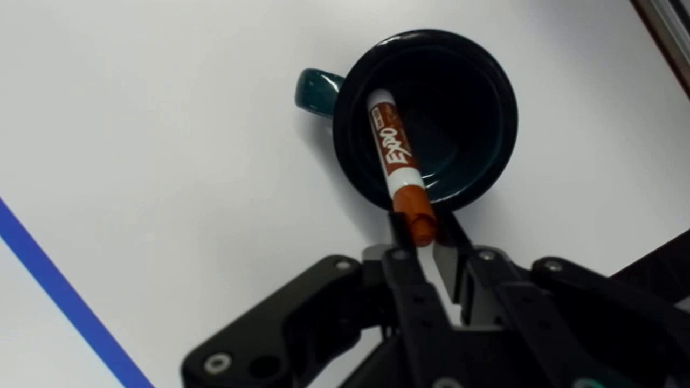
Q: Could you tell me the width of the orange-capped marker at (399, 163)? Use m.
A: 0.017 m
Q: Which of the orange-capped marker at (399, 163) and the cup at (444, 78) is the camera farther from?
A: The cup
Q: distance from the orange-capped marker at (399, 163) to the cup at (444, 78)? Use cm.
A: 8.6 cm
